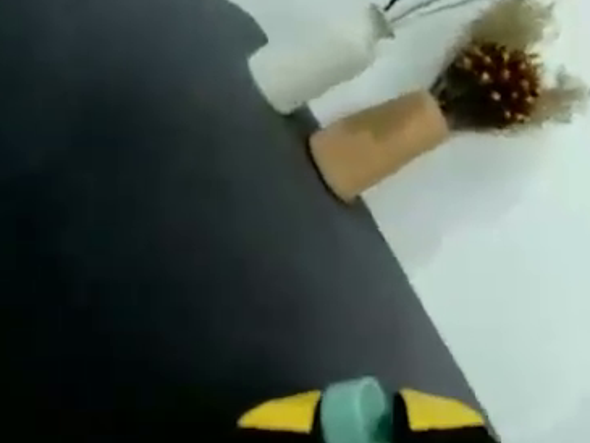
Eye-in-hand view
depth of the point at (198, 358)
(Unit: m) 0.103 m
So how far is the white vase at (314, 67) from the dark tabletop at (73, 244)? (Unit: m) 0.266 m
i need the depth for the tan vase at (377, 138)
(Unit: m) 0.327 m
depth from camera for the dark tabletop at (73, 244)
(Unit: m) 0.081 m
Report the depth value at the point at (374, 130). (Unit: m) 0.328 m
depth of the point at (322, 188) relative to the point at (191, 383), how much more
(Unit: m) 0.239 m
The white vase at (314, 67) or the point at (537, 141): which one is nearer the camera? the white vase at (314, 67)
